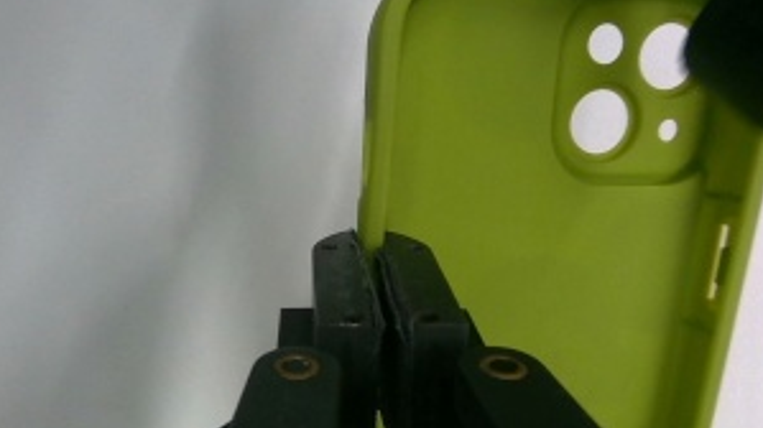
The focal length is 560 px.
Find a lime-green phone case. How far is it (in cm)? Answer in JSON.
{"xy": [590, 240], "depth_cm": 10.1}
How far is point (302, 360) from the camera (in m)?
0.07
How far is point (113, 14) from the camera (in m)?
0.15
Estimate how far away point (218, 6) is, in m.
0.17
